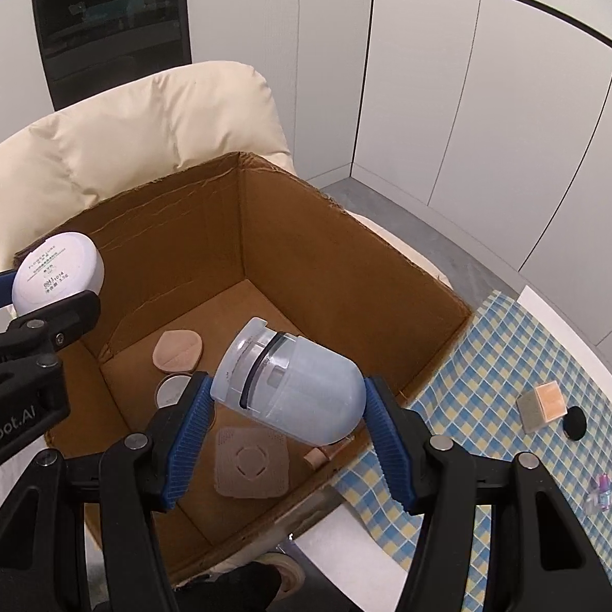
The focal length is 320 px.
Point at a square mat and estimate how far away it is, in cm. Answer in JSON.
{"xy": [250, 463], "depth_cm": 32.6}
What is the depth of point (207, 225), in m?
0.384
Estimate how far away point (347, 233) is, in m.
0.283
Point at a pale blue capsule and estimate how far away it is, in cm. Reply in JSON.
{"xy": [298, 391], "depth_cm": 10.6}
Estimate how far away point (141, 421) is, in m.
0.349
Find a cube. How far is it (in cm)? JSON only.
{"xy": [545, 404], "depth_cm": 28.9}
